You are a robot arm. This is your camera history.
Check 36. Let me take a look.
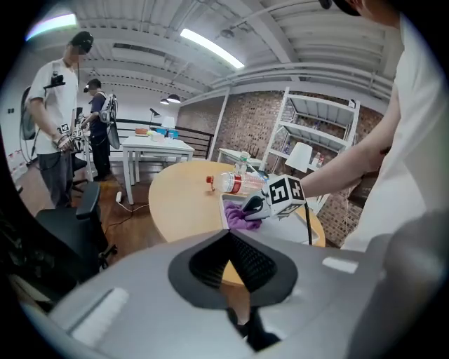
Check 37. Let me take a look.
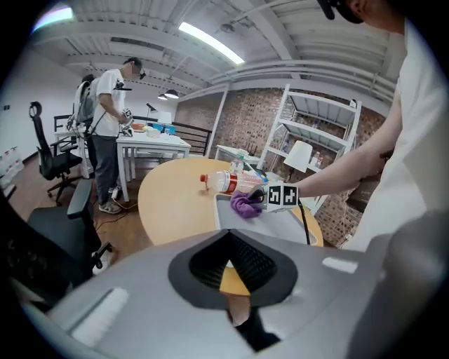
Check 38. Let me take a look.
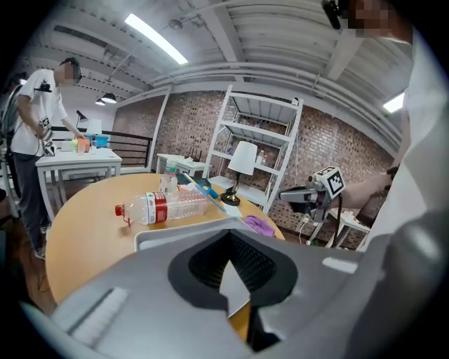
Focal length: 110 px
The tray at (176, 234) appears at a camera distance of 10.9 inches.
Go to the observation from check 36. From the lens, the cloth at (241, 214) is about 12.7 inches away.
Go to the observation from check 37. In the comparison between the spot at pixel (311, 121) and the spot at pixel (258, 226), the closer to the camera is the spot at pixel (258, 226).
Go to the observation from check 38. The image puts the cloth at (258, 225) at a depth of 17.2 inches.
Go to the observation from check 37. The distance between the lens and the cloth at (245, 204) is 14.6 inches.
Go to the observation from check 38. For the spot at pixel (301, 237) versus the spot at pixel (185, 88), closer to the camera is the spot at pixel (301, 237).
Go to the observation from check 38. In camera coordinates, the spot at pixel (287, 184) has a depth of 64.1 inches.
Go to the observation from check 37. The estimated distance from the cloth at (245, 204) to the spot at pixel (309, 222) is 16.5 inches.
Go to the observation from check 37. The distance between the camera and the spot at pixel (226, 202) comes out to 16.0 inches.
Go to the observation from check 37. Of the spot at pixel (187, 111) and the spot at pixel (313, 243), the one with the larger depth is the spot at pixel (187, 111).
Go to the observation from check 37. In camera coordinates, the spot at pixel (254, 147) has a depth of 85.3 inches.
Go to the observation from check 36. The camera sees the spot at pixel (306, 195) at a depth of 10.1 inches.
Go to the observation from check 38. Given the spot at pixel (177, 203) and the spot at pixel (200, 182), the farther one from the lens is the spot at pixel (200, 182).
